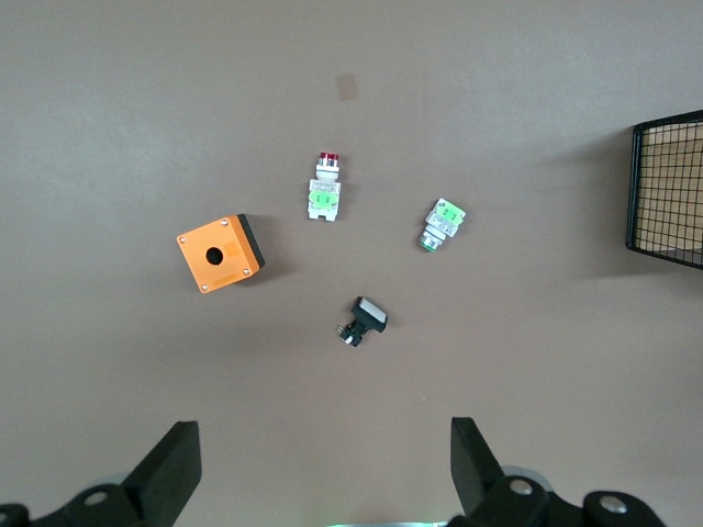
Question: Please report the distance between the fingertips and the red button. [centimeters] Round it. (Use "NOT_FOUND" if it's out of view.)
Answer: 40 centimeters

